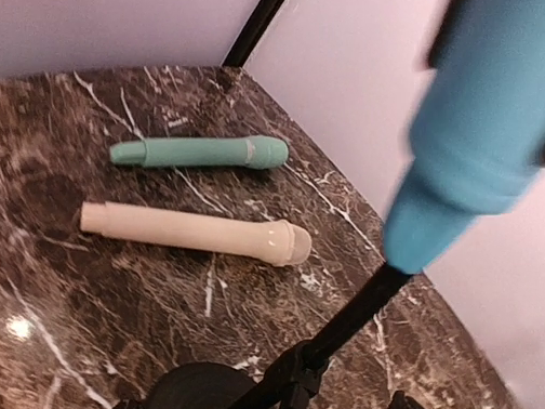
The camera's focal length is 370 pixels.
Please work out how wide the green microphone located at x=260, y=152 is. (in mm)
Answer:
31 mm.
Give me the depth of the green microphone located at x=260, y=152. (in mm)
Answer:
458 mm.
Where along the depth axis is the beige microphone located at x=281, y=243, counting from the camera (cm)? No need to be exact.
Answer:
37 cm.
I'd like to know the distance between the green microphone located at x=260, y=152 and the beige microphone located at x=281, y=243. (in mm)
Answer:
143 mm.
